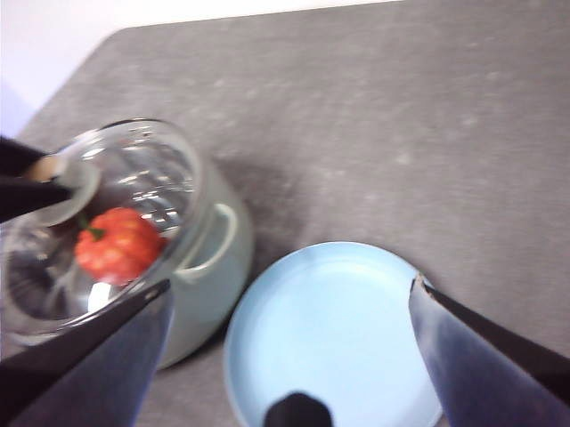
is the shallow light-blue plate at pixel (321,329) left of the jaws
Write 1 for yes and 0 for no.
0
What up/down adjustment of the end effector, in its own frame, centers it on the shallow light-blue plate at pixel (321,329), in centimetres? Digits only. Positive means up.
-16.8
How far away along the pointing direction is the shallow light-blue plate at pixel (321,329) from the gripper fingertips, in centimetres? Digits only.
19.8
